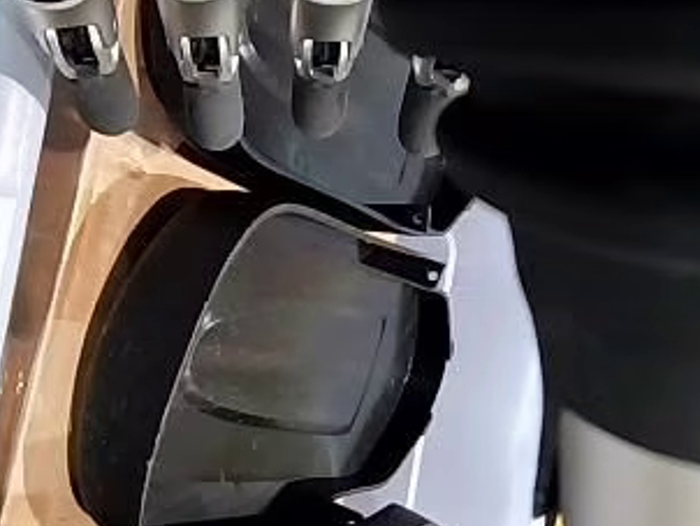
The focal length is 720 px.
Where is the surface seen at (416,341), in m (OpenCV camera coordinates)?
(0.040, 0.050, 0.466)

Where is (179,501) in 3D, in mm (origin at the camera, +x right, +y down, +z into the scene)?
(-73, 103, 301)

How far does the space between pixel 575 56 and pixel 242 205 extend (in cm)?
21.9

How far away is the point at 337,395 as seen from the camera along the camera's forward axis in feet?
1.309

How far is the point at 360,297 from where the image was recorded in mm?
401

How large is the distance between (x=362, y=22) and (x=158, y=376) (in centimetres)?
13.4

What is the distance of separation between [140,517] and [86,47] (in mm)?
167

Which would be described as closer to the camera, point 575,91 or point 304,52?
point 575,91

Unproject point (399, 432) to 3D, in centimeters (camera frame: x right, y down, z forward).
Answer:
(3.1, 10.9, 47.0)

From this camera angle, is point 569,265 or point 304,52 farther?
point 304,52

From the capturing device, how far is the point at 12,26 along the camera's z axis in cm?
14.2

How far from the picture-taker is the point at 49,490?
0.810 ft

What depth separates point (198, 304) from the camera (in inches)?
9.25

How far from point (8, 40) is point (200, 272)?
11.1 cm

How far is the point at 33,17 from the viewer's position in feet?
0.411

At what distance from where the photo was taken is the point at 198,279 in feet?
0.783

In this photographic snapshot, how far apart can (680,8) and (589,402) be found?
0.033m

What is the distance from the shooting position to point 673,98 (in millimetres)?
53

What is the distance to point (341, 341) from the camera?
394 millimetres
